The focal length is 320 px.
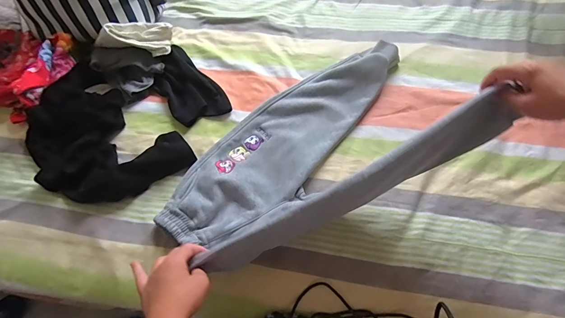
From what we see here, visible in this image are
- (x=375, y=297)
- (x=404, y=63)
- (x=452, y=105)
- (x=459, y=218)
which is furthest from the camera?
(x=404, y=63)

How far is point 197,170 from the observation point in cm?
66.3

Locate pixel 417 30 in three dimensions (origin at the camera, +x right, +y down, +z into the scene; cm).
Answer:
(34.6, -33.0, 82.3)

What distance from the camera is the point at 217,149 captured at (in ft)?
2.259

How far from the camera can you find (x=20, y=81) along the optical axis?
26.66 inches

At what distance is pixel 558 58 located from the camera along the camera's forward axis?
776 mm

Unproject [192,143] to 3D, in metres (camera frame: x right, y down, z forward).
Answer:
(-0.199, -0.034, 0.713)

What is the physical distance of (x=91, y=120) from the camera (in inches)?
28.28

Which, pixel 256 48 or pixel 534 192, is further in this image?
pixel 256 48

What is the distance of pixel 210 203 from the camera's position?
0.622 meters

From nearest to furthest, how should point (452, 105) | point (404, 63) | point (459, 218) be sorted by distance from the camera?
point (459, 218) → point (452, 105) → point (404, 63)

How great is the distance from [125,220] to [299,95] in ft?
1.492

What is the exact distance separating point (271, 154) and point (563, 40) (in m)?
0.791

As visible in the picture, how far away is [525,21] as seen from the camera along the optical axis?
2.667 ft

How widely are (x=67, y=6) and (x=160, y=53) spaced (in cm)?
22.6

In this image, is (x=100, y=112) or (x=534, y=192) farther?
(x=100, y=112)

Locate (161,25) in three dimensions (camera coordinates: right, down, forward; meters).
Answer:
(-0.295, -0.325, 0.781)

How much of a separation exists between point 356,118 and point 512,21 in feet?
1.682

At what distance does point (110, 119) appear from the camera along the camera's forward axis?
2.411ft

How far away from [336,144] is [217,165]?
0.836 ft

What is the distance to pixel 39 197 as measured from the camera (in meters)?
0.662

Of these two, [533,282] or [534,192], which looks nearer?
[533,282]

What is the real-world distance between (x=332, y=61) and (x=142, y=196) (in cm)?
53.3
